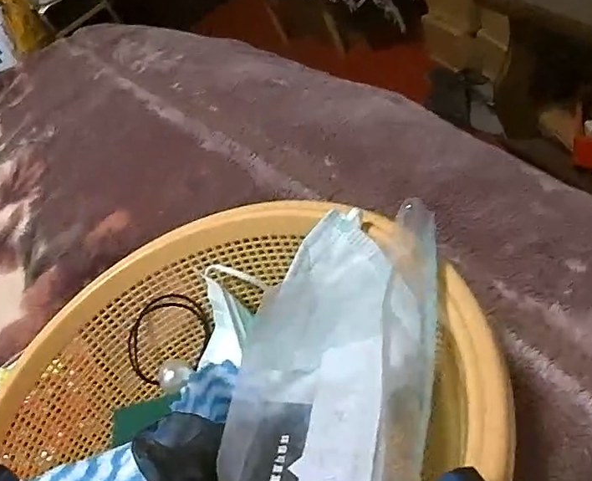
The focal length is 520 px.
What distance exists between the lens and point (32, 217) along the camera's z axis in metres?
0.58

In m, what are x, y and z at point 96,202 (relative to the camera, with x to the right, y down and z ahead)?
(-0.214, -0.047, 0.531)

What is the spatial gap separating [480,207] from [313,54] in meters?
1.48

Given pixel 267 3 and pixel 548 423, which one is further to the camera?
pixel 267 3

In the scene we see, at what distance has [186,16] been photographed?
7.571 feet

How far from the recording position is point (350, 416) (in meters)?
0.16

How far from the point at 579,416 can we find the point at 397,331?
5.40 inches

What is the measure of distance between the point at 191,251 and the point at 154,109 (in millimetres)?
377

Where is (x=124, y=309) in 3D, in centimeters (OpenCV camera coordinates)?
(-10.4, 4.0, 29.9)

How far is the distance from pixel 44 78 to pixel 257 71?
575mm

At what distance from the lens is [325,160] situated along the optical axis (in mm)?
440

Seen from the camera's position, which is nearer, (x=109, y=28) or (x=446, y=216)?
(x=446, y=216)

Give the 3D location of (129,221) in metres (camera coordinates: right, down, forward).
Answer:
(-0.160, -0.022, 0.482)

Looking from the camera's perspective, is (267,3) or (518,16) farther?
(267,3)

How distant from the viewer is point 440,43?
1.39 metres

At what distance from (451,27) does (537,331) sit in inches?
50.12

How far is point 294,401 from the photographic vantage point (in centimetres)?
18.1

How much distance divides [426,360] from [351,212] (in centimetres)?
7.7

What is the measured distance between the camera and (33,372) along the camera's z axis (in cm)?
27.2

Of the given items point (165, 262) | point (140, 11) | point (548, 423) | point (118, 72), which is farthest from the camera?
point (140, 11)

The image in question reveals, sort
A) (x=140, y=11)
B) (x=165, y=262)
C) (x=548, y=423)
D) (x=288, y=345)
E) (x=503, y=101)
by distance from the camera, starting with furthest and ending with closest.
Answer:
(x=140, y=11) > (x=503, y=101) > (x=165, y=262) > (x=548, y=423) > (x=288, y=345)

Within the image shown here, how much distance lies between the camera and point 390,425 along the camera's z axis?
0.15 metres

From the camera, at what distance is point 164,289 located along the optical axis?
11.87 inches
